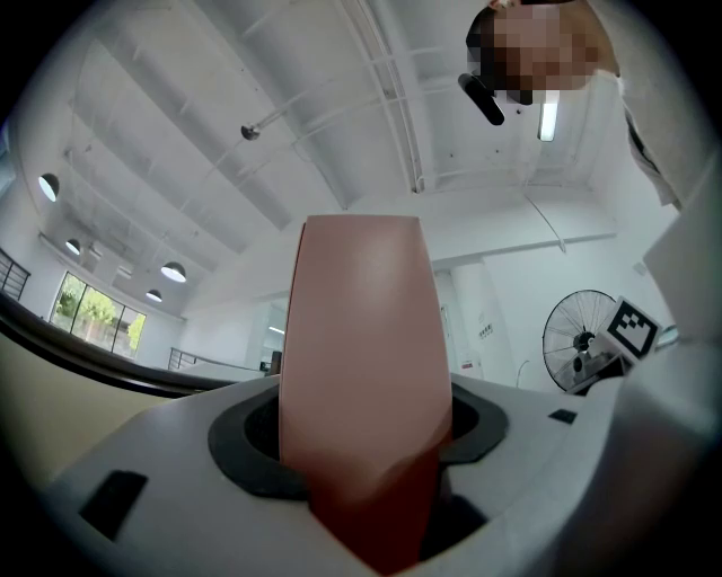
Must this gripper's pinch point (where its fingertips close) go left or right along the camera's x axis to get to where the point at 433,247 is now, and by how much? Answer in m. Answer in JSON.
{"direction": "right", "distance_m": 0.790}

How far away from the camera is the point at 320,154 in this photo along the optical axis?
1.991 meters

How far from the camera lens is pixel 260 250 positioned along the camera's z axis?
3.202m

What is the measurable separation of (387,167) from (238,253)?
145.86 inches

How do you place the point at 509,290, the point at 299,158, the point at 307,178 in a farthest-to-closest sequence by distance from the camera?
the point at 307,178 → the point at 299,158 → the point at 509,290

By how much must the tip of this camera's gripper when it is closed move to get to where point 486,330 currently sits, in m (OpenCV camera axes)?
(1.456, 0.447, 1.591)

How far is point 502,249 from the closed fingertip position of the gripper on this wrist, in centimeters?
204.6

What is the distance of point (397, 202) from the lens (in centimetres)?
229.4

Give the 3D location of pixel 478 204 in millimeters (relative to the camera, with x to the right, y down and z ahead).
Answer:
(1488, -1064, 1783)

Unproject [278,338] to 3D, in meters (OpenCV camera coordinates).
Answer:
(-2.069, 1.259, 3.891)

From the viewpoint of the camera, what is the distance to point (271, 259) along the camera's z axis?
2.879 metres

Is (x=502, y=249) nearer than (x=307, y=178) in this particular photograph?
Yes

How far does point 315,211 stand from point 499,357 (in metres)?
3.433

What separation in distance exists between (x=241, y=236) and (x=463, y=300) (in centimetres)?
470.2

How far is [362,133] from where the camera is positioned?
1.727m

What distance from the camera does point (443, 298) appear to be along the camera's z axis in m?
3.359

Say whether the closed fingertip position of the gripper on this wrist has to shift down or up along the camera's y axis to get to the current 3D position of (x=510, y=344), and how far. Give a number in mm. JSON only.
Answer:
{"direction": "down", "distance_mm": 426}

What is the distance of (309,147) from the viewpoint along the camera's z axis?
179.4 cm

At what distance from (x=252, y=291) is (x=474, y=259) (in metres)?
3.374

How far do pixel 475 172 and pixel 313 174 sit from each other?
230.4 cm

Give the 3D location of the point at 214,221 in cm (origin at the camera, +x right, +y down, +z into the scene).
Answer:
(-305.7, -139.6, 277.2)

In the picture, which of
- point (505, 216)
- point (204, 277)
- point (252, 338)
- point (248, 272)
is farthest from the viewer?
point (204, 277)

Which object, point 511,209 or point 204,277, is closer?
point 511,209

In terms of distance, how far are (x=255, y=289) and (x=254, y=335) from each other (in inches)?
32.61

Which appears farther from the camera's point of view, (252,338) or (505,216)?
(252,338)

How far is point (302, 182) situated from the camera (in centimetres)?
238.1

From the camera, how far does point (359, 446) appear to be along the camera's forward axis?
0.065 metres
